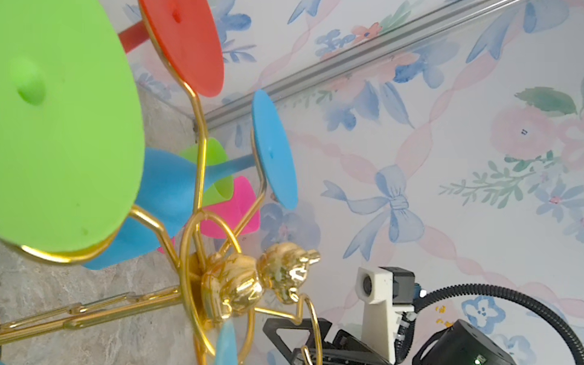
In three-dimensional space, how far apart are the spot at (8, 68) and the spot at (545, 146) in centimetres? 85.7 cm
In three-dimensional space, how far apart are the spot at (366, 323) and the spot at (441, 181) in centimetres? 47.1 cm
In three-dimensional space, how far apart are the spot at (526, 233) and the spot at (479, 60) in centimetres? 30.1 cm
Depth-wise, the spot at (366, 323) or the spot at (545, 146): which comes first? The spot at (366, 323)
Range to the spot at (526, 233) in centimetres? 77.7 cm
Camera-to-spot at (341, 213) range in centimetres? 87.0 cm
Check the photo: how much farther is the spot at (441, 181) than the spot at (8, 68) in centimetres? 75.0 cm
